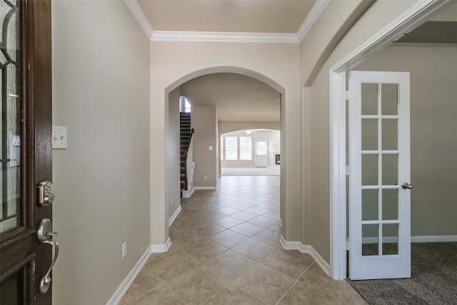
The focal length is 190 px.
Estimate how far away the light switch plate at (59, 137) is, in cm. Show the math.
Edge pixels: (59, 126), (59, 149)
True size ≈ 12.5 cm
Apparent size = 149 - 126 = 23 px
Distance from the camera = focal length * true size / apparent size = 190 * 12.5 / 23 = 103.3 cm
